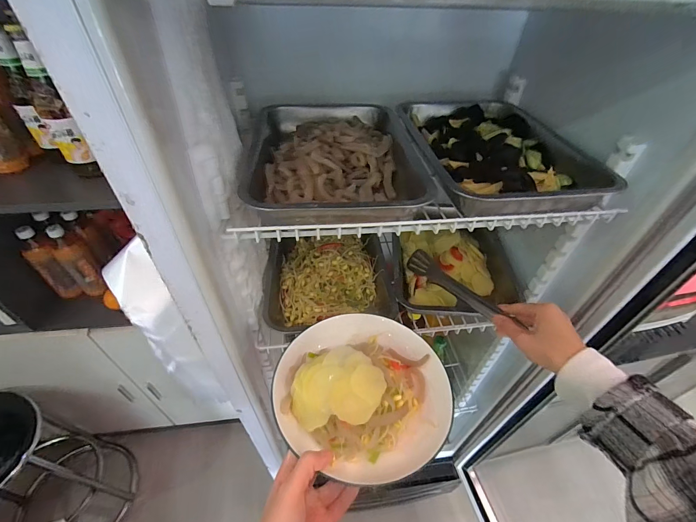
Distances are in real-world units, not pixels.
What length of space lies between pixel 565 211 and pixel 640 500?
0.962ft

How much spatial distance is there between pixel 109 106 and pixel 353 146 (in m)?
0.29

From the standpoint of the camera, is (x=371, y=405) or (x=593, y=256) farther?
(x=593, y=256)

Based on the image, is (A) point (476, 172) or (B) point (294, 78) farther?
(B) point (294, 78)

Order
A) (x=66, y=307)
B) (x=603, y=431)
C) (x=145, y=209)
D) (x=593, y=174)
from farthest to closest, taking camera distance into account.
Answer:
(x=66, y=307), (x=593, y=174), (x=603, y=431), (x=145, y=209)

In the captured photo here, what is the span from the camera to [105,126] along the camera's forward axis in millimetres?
235

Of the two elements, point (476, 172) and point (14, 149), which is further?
point (14, 149)

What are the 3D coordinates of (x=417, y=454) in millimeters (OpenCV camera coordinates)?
(73, 203, 338)

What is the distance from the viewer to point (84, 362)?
1065 millimetres

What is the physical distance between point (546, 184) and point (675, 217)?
137mm

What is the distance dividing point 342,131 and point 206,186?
0.21 meters

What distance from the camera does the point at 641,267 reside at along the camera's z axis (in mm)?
408

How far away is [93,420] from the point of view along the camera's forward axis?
118.1 centimetres

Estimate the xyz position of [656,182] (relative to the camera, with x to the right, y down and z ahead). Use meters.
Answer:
(0.360, -0.092, 0.377)

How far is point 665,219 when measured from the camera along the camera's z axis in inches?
14.74

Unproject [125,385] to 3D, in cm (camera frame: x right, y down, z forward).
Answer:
(-69.4, 38.8, 100.5)

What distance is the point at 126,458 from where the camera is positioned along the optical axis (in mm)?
1205

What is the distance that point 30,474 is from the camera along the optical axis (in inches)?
46.83

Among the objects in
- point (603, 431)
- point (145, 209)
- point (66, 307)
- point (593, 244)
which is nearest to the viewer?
point (145, 209)

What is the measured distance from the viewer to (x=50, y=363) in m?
1.04

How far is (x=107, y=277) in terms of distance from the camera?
45.7cm

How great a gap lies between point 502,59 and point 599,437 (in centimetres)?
61.0

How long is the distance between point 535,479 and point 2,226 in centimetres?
177.6
